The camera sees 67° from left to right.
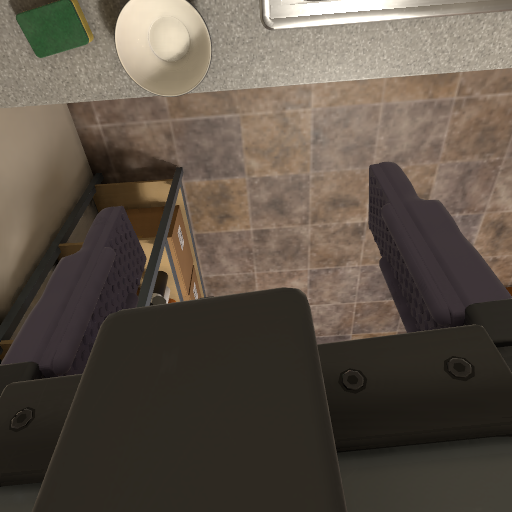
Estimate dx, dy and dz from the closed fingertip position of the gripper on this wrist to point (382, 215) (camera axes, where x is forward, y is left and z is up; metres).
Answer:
(-0.033, -0.043, -0.004)

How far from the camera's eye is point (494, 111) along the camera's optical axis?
1.664m

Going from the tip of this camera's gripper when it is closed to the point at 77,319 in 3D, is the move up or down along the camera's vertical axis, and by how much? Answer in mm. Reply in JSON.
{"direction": "down", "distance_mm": 34}

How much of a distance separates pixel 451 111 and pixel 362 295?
111.4cm

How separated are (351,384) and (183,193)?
5.786 ft

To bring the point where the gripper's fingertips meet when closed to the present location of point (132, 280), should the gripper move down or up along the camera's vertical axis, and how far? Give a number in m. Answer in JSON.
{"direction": "down", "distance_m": 0.026}

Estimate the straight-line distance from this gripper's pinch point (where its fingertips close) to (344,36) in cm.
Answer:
63.6

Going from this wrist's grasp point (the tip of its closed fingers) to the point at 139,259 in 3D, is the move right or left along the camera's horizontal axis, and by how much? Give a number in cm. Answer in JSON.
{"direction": "left", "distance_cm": 4.5}

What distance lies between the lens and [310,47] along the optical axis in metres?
0.671

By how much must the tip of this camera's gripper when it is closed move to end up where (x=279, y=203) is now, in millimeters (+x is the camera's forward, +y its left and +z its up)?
(1770, -119, 243)

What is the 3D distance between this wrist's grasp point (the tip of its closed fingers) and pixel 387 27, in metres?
0.658

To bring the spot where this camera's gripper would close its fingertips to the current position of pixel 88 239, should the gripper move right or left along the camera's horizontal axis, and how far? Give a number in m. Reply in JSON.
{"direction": "left", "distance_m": 0.056}

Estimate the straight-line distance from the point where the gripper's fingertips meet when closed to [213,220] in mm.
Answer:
1844

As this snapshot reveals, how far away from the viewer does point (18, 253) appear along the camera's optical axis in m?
1.222

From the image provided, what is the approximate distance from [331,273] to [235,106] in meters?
1.077

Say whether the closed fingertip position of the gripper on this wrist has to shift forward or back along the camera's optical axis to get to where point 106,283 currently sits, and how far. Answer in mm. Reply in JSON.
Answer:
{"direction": "back", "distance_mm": 29}

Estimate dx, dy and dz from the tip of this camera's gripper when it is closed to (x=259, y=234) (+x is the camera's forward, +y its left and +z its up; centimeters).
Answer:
(188.6, -2.1, 9.6)

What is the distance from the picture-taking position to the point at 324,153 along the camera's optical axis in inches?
69.53

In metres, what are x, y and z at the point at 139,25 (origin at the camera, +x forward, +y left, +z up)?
(0.626, 0.187, 0.370)

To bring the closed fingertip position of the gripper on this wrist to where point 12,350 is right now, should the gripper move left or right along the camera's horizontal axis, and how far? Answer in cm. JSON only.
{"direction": "left", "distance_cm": 6.0}
